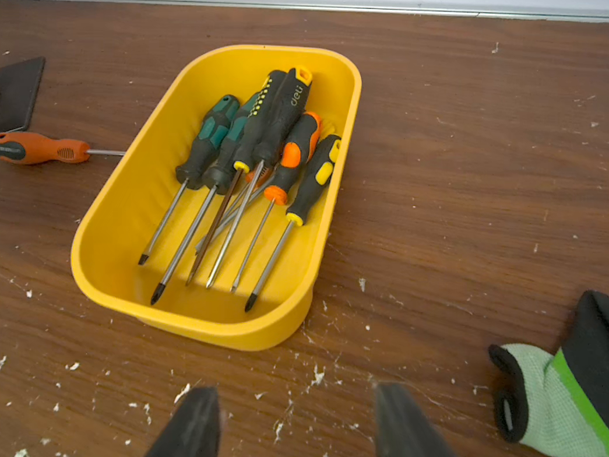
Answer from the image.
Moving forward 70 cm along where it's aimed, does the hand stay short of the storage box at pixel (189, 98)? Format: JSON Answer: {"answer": false}
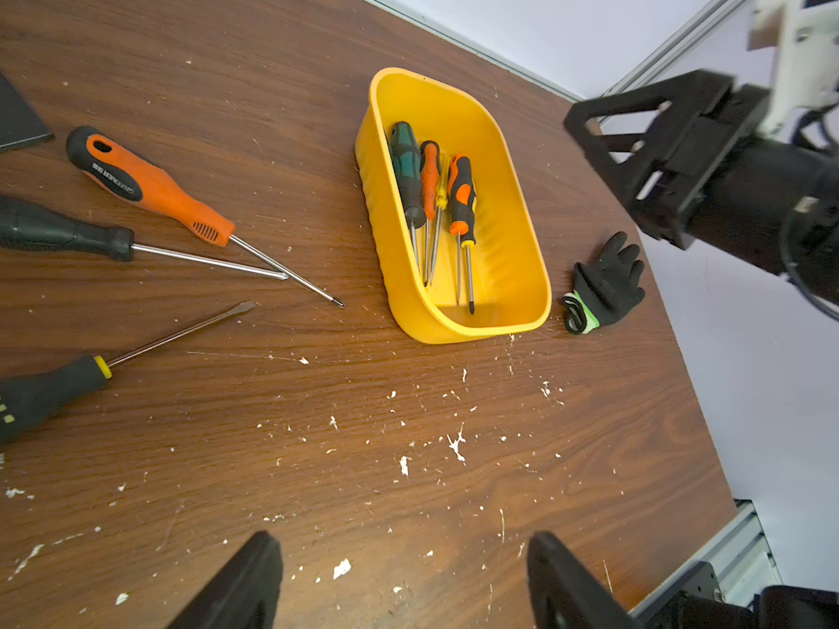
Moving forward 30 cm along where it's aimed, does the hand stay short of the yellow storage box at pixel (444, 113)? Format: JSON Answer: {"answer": true}
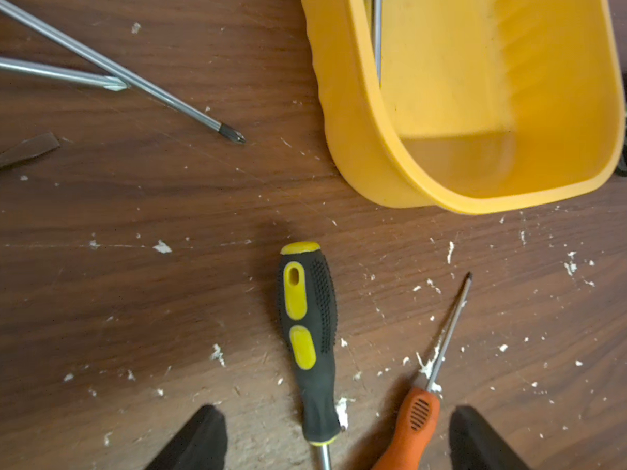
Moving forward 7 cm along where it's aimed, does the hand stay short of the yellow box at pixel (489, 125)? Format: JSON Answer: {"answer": true}
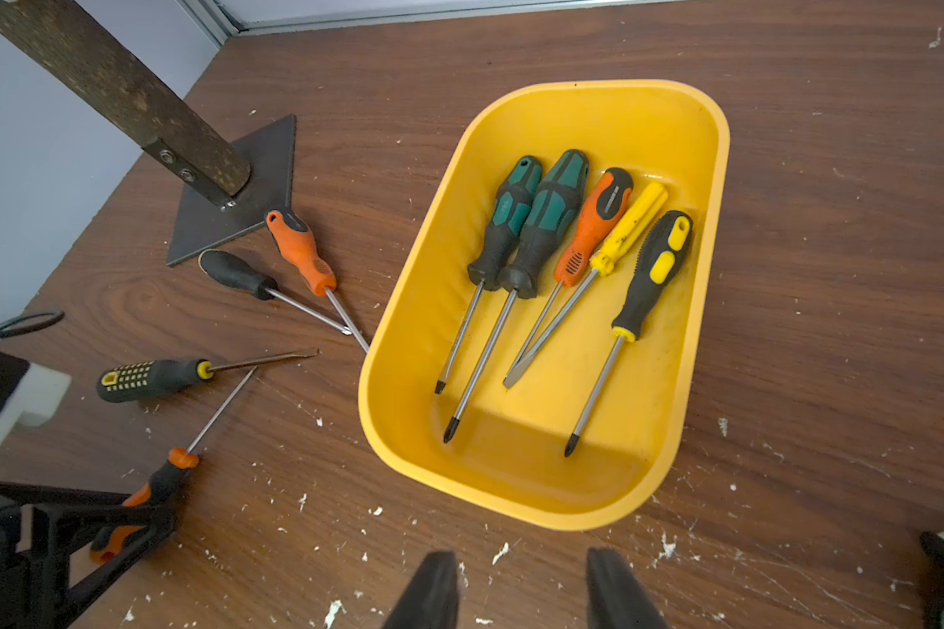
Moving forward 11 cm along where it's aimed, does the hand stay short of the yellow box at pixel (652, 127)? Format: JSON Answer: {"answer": true}
